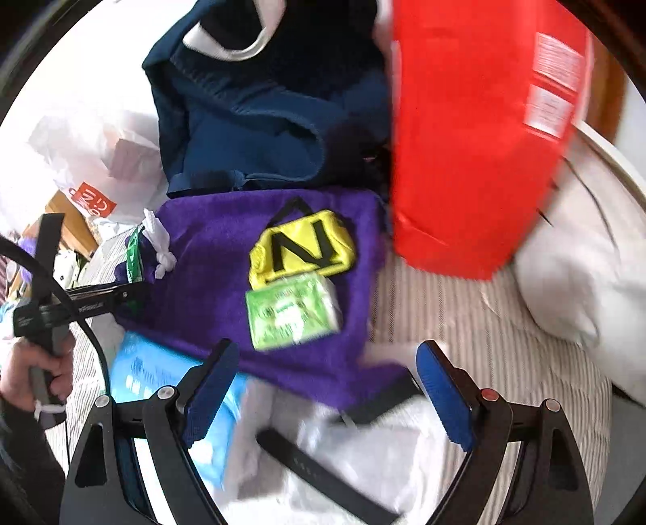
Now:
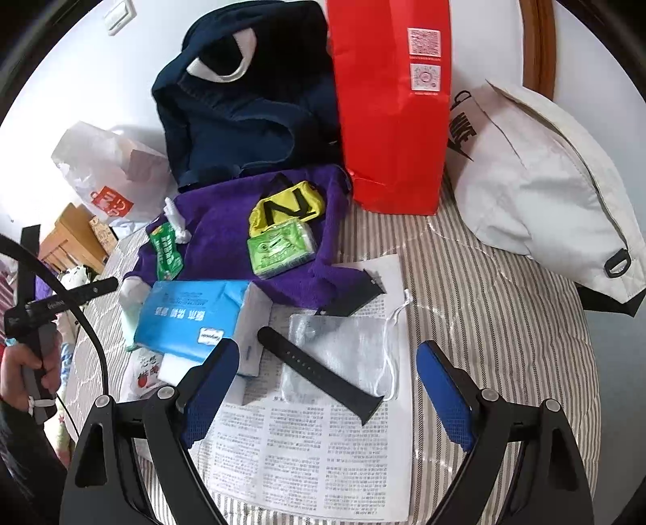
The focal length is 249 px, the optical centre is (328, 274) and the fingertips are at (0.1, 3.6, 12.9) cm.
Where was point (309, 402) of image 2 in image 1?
[318, 510]
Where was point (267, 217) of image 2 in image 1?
[274, 257]
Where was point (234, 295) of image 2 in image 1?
[229, 401]
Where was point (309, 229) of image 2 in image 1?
[333, 290]
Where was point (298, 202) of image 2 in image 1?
[319, 243]
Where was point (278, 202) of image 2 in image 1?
[292, 236]
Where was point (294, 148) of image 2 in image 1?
[323, 166]
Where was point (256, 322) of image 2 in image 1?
[255, 424]
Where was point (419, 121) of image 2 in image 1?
[520, 170]
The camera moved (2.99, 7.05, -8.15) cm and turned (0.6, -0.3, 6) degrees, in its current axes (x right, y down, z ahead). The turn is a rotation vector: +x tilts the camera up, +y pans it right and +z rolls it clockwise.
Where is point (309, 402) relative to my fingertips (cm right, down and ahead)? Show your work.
Same point in image 1: (318, 510)
Lens distortion: too large to triangulate
Estimated depth ~ 20.7 cm
Right of the camera ~ -1.7 cm
Down from the camera ~ 11.7 cm
Offset = (right, down, depth) - fingertips = (-1.7, 11.7, 20.7) - (0.1, 3.6, 12.9) = (-1.8, 8.1, 7.8) cm
Is that point where the fingertips would close? no
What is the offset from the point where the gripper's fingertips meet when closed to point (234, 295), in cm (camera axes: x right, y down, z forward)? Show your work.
Same point in image 1: (229, 401)
Lens distortion: too large to triangulate
Estimated depth ~ 22.2 cm
Right of the camera ~ -8.8 cm
Down from the camera ~ 1.9 cm
Offset = (right, down, depth) - fingertips = (-8.8, 1.9, 22.2) - (0.1, 3.6, 12.9) = (-8.9, -1.7, 9.3) cm
Is that point where the fingertips would close? no
